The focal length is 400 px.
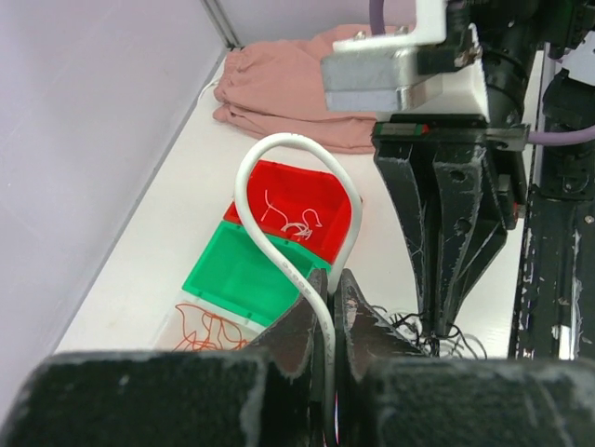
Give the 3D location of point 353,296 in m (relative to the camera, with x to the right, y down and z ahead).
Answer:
(0.016, 0.020, 0.110)

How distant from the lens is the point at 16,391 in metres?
0.70

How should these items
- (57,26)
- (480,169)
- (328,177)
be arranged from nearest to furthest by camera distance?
(480,169) → (328,177) → (57,26)

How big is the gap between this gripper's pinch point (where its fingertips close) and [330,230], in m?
0.45

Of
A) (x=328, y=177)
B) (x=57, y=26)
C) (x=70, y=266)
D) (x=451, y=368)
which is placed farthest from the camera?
(x=70, y=266)

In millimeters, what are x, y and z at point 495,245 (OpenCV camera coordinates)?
(125, 14, 241)

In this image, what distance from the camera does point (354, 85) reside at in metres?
0.16

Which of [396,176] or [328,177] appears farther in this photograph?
[328,177]

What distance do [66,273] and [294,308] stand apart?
770mm

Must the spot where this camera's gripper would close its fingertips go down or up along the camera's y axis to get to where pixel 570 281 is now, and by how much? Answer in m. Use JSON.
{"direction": "down", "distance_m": 0.057}

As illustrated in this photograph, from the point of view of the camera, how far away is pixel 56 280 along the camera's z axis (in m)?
0.74

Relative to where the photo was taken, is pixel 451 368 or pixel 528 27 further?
pixel 528 27

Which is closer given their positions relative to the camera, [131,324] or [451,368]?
[451,368]

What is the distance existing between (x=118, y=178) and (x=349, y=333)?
82.7 centimetres

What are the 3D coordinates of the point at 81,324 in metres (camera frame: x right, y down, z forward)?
(-0.373, 0.176, 0.734)

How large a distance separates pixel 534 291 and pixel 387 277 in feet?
0.65

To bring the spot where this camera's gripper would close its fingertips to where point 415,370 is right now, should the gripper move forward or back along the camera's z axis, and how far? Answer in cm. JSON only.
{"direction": "back", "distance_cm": 11.7}

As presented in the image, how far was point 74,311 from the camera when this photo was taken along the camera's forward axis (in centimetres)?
76.5

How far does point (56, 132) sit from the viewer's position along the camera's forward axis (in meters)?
0.70

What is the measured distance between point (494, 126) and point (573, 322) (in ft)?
1.33

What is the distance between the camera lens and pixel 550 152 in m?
0.57

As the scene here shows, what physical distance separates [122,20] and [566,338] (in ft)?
2.95

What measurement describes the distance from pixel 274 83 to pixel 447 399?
84.5 cm

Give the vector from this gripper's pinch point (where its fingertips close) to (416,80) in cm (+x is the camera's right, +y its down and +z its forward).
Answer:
(3.3, -7.4, 0.2)

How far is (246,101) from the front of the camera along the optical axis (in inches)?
32.01

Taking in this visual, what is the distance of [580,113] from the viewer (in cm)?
47.0

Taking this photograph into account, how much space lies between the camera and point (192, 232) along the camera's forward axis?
0.75 m
